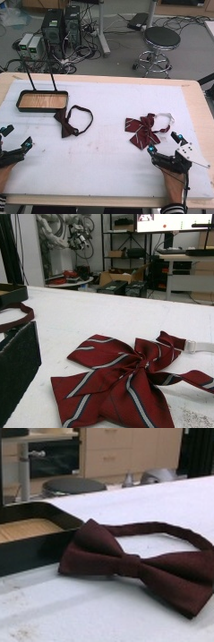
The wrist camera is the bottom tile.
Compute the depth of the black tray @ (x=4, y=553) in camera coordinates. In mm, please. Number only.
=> 244
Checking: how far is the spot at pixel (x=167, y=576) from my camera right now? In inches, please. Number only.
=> 9.3
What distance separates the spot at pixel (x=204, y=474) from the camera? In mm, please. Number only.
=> 1532
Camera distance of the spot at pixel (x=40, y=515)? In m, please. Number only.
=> 0.357
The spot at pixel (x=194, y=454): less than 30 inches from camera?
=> nope
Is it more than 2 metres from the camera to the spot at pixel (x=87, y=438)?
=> yep
